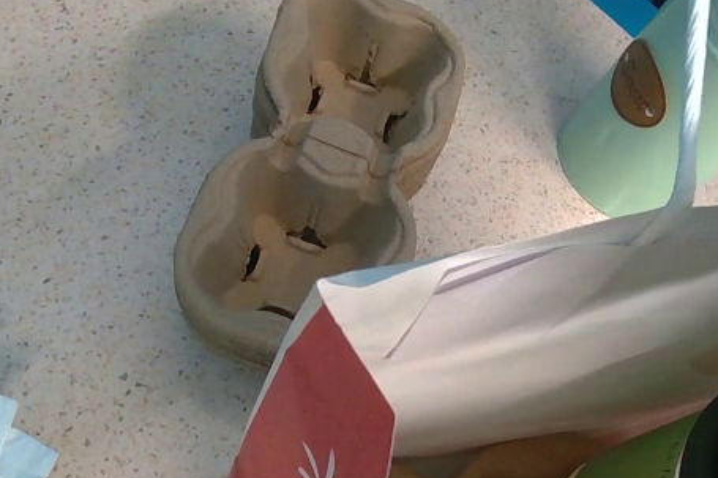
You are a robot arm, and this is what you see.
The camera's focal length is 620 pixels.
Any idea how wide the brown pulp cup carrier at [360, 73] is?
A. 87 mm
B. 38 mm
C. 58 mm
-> A
